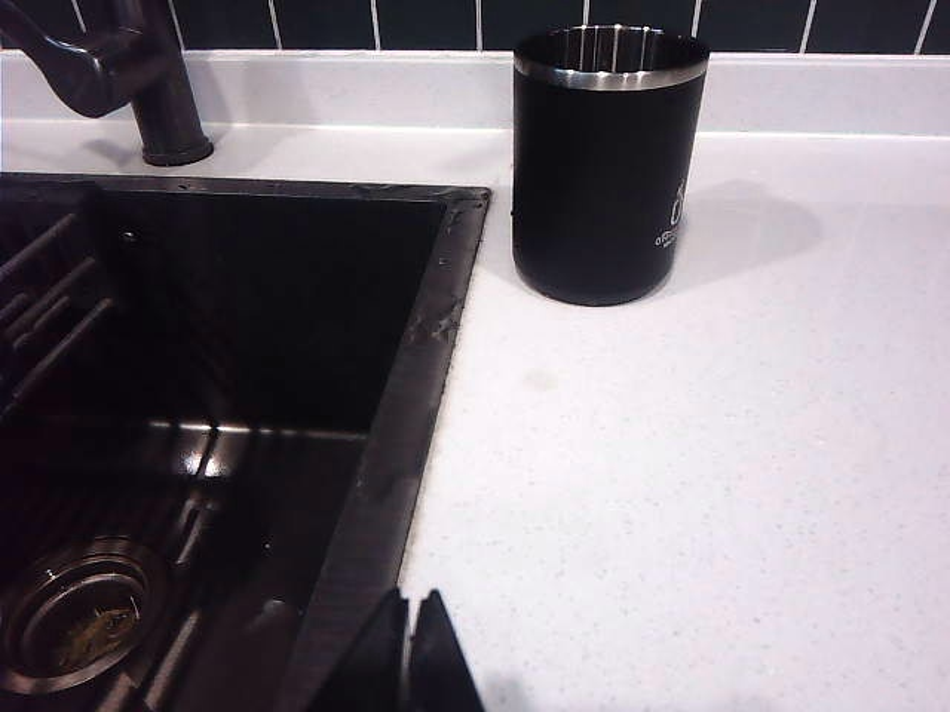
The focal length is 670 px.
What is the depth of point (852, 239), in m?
0.381
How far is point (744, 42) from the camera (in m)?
0.483
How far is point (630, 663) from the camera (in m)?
0.192
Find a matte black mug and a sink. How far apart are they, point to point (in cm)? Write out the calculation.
Matte black mug: at (609, 162), depth ≈ 28.6 cm
Sink: at (432, 358), depth ≈ 29.7 cm
Offset in the image plane ≈ 11.2 cm
Depth offset = 29.7 - 28.6 = 1.1 cm
Distance = √(offset in the image plane² + depth offset²) = √(11.2² + 1.1²) = 11.3 cm
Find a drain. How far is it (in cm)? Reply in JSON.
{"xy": [74, 614], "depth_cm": 43.7}
